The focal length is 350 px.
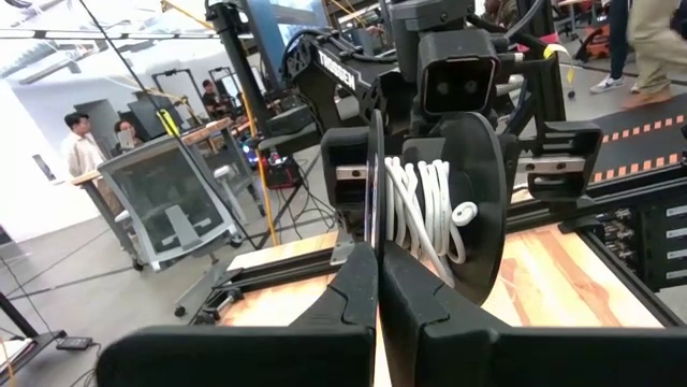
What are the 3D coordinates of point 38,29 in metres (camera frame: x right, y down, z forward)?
(-3.822, -2.072, 4.275)

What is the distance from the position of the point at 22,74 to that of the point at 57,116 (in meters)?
0.610

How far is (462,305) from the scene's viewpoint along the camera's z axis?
6.4cm

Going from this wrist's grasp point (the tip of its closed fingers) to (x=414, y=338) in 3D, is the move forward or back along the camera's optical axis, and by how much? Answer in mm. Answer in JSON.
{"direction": "back", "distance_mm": 45}

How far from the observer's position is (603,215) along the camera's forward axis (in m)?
0.620

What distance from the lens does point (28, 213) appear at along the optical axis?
15.918 feet

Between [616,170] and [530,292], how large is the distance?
205.2 centimetres

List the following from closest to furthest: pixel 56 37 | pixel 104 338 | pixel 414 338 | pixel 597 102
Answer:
pixel 414 338
pixel 104 338
pixel 597 102
pixel 56 37

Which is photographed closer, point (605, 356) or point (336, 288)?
point (605, 356)

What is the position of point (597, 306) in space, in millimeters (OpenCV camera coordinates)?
(329, 144, 450)

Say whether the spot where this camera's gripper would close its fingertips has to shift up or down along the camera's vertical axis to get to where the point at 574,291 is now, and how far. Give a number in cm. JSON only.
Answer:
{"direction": "down", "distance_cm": 11.5}

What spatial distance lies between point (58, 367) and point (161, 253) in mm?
1074

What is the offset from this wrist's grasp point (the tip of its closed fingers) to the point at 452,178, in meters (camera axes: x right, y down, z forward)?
(0.035, -0.027, 0.038)

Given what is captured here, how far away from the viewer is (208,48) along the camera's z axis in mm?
4837

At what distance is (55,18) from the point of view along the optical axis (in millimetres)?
4323

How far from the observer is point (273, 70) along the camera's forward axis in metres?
0.902

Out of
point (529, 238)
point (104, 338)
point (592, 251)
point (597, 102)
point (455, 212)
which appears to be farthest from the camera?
point (597, 102)

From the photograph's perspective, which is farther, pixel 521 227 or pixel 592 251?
pixel 521 227

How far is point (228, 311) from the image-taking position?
0.743 metres

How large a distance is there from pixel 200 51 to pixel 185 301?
12.220 ft

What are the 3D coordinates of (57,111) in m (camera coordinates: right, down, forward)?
(-4.001, -1.183, 4.762)

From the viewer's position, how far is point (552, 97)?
1.770 feet

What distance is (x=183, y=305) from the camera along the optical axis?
2451 mm

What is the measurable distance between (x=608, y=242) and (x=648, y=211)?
0.268 feet

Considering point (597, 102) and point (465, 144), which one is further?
point (597, 102)

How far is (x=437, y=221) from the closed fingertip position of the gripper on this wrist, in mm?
37

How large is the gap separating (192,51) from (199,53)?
8.4cm
